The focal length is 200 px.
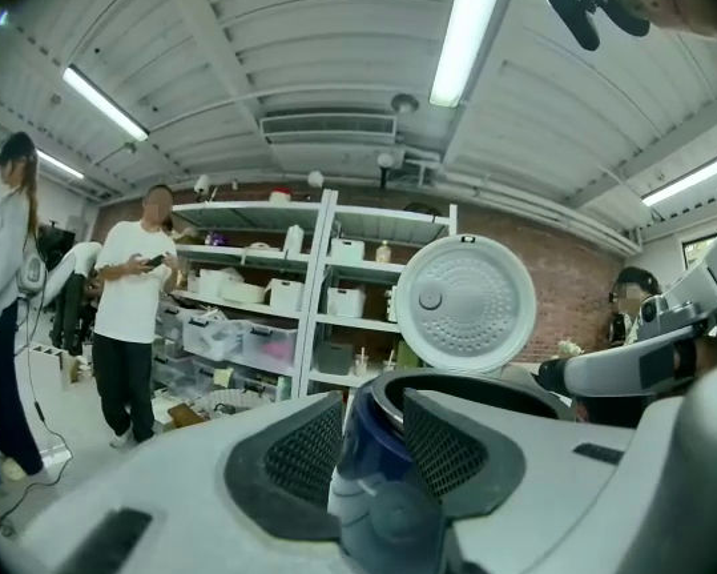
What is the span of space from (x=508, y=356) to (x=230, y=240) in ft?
8.746

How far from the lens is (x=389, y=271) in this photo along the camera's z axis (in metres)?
1.424

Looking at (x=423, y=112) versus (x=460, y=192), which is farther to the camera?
(x=460, y=192)

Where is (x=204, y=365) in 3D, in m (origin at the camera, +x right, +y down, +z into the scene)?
(-1.231, 0.612, 1.327)

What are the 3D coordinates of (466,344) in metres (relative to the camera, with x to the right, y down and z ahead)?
(0.195, 0.104, 0.329)

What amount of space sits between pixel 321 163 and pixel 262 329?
1.720 meters

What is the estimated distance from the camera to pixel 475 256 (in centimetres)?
35.8

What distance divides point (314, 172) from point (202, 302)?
4.875 ft

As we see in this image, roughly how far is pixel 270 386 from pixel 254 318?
554mm

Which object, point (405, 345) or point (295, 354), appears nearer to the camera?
point (295, 354)

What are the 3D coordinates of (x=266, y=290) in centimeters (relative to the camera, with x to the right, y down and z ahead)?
(-75.0, 3.0, 157.3)

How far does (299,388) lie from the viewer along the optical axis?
4.349 feet

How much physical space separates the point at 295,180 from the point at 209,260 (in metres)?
1.324

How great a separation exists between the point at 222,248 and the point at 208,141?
1.752 meters

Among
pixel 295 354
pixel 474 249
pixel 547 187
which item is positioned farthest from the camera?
pixel 547 187

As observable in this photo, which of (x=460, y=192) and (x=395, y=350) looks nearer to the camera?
(x=395, y=350)

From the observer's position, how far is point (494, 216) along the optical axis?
6.679 ft

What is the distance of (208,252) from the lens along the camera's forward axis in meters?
1.556

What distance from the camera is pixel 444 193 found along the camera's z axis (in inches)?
78.24

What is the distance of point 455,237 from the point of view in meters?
0.367

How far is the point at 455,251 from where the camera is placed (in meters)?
0.372

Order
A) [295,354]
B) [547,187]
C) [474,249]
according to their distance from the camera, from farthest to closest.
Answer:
1. [547,187]
2. [295,354]
3. [474,249]

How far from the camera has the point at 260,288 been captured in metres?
1.564
